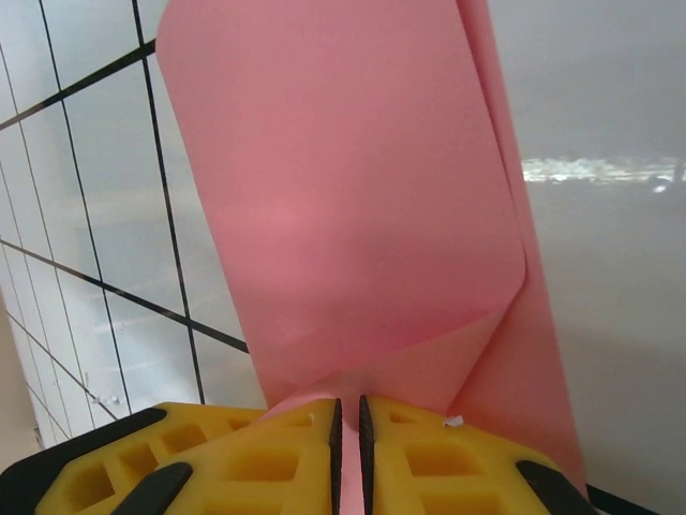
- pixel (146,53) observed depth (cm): 14.3
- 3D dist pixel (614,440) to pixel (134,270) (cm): 19.3
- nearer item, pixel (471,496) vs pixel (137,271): pixel (471,496)
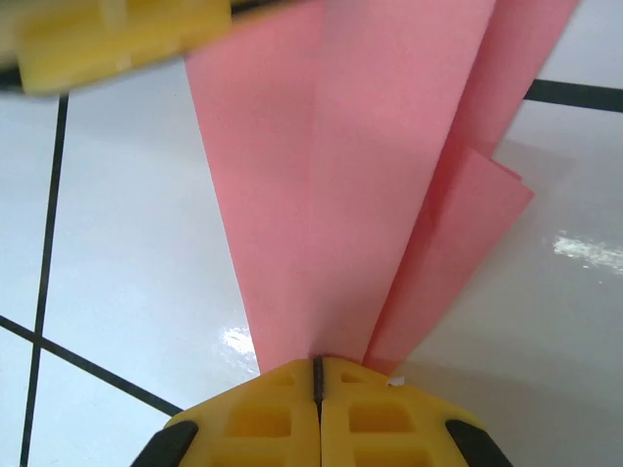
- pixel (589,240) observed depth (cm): 7.0
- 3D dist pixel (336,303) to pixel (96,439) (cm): 9.5
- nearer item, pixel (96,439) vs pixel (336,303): pixel (336,303)
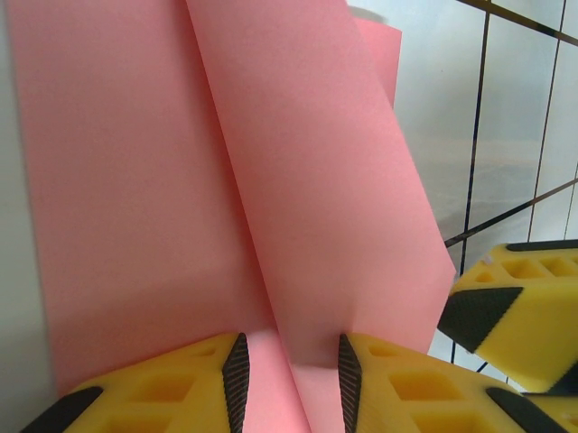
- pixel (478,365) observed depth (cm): 22.2
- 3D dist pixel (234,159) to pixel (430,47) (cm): 9.0
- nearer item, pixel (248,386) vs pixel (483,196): pixel (248,386)
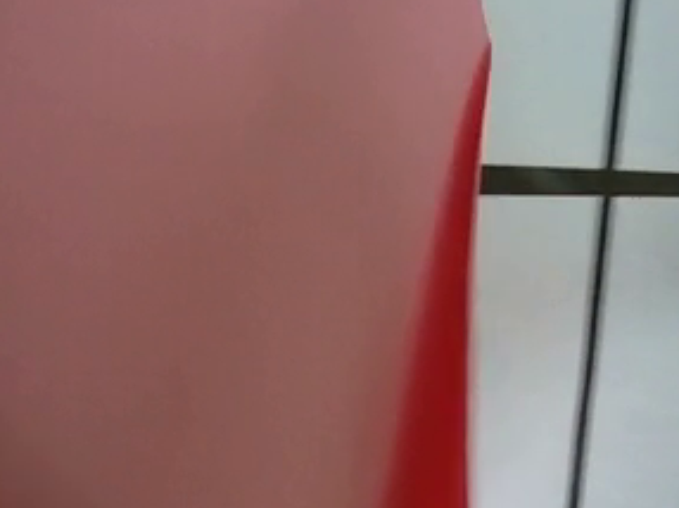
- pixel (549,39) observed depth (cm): 13.0
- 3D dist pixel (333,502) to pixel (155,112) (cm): 5.2
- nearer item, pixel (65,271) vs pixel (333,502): pixel (65,271)
